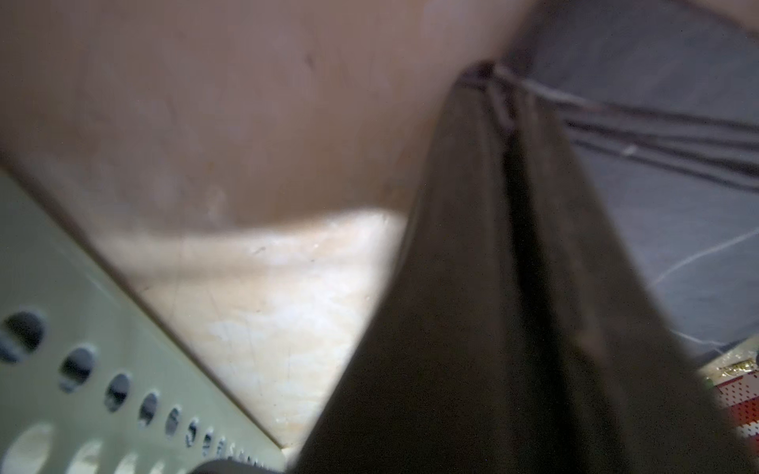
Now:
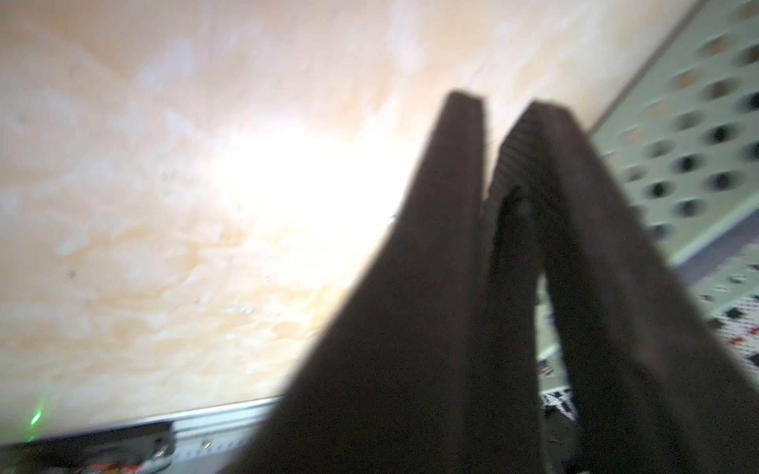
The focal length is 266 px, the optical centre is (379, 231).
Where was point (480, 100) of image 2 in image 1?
moved
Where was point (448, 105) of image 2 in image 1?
moved
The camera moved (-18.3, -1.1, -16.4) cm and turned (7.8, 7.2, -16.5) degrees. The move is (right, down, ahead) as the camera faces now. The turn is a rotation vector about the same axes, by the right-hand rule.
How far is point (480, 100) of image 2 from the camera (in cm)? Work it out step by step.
In image 1: it moved, so can't triangulate
Estimated depth ≈ 8.5 cm
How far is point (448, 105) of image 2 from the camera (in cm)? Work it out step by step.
In image 1: it moved, so can't triangulate
Estimated depth ≈ 8.2 cm
